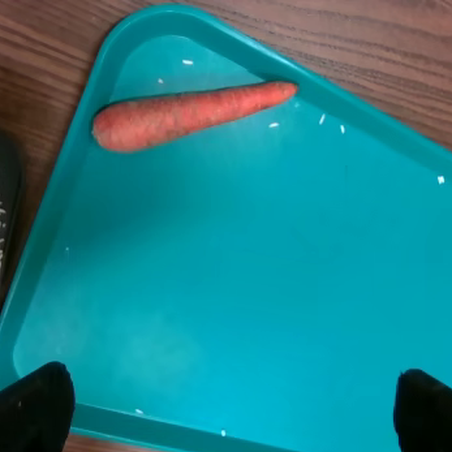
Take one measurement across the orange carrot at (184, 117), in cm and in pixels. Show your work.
Actual span ≈ 12.0 cm
Edge pixels: (92, 132), (284, 102)
Span in the image = √((284 − 92)² + (132 − 102)²) = 194 px
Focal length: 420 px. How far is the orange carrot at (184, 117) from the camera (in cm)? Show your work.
Depth = focal length × actual span / span in the image = 420 × 12.0 / 194 = 26.0 cm
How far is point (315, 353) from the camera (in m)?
0.356
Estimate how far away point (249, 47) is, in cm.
25.4
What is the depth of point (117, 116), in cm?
24.1
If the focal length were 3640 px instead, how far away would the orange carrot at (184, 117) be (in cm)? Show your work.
Depth = focal length × actual span / span in the image = 3640 × 12.0 / 194 = 225.2 cm
